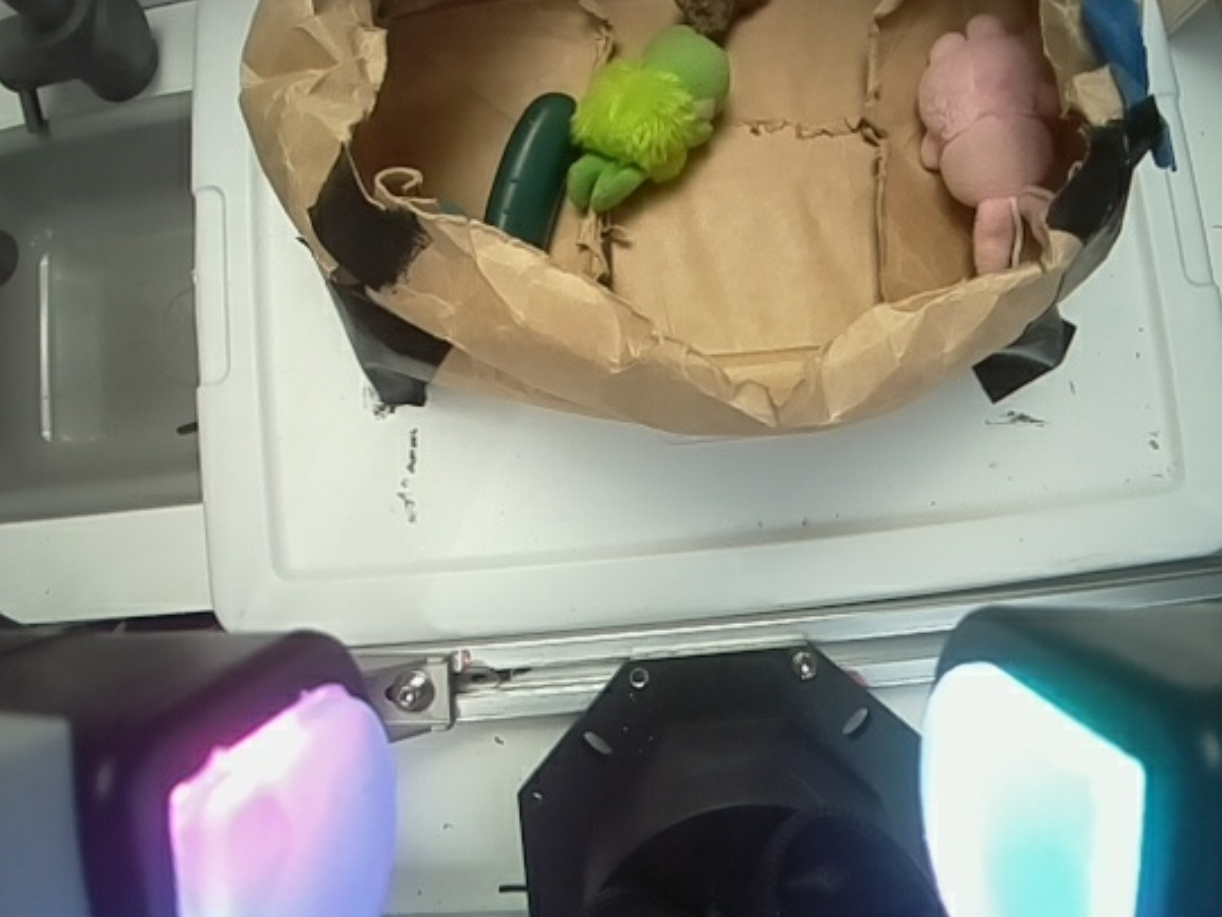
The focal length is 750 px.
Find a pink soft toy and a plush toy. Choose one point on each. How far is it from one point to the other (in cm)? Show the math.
Pink soft toy: at (985, 93), depth: about 26.6 cm
Plush toy: at (649, 111), depth: about 26.5 cm
Offset across the image: about 12.4 cm
Depth offset = 26.6 - 26.5 = 0.1 cm
Distance = sqrt(offset across the image^2 + depth offset^2) = sqrt(12.4^2 + 0.1^2) = 12.4 cm
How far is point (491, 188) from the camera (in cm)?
28.1
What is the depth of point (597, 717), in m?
0.266
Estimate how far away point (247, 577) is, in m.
0.294
